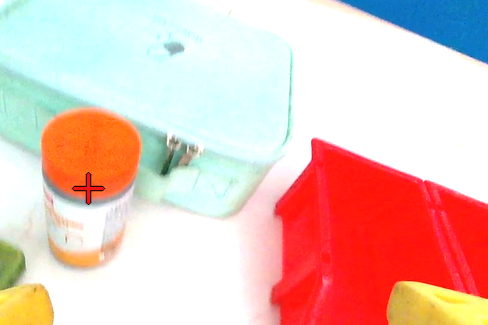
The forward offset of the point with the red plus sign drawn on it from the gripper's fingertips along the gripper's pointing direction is 3 in.
